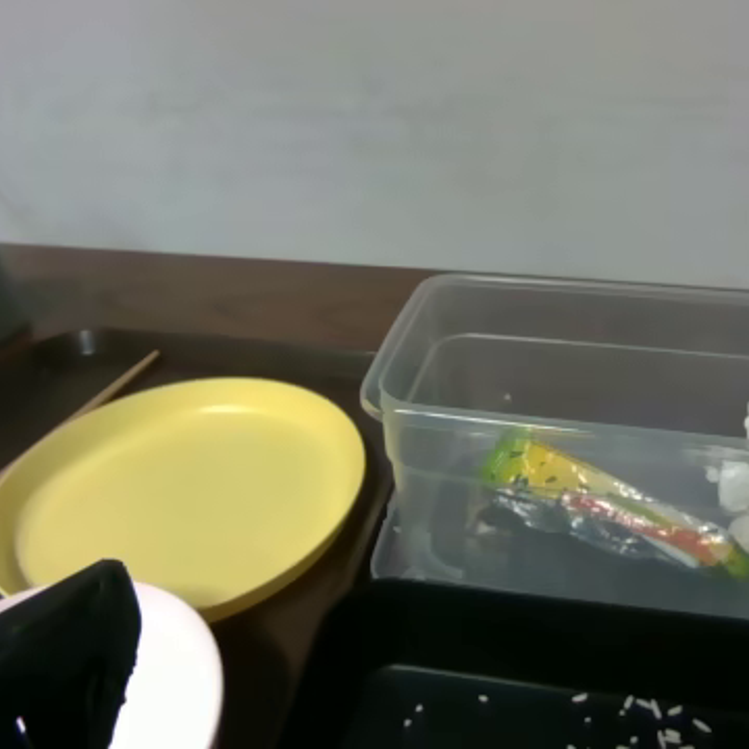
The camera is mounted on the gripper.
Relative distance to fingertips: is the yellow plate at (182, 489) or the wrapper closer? wrapper
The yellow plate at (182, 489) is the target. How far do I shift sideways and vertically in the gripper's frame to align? left by 14.8 cm and down by 13.5 cm
